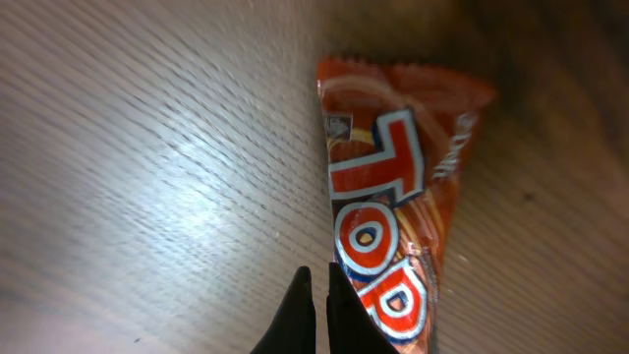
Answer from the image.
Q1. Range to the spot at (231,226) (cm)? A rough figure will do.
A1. 13

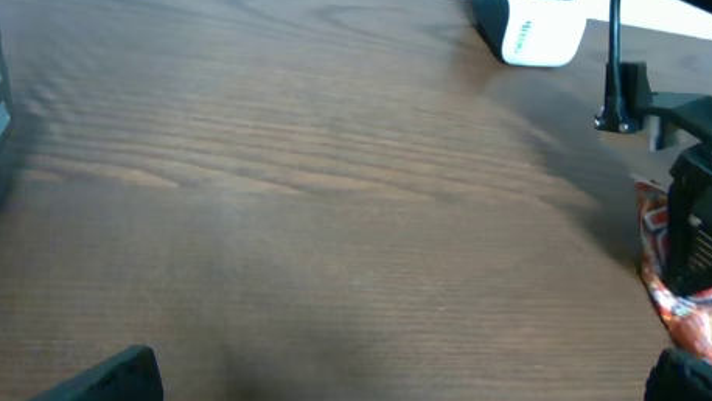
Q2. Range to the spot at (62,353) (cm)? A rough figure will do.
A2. 23

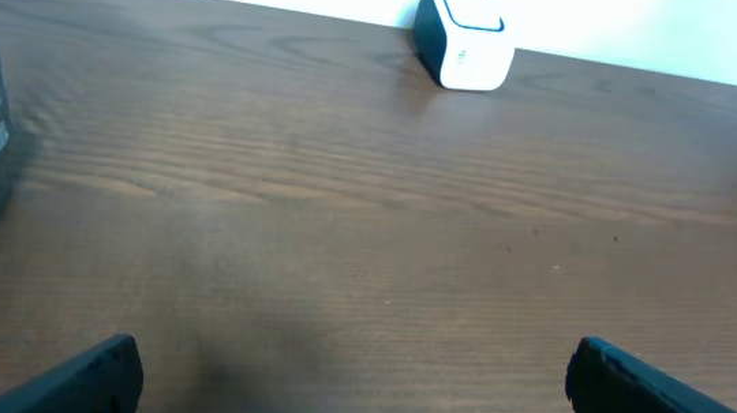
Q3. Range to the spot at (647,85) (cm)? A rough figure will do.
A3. 68

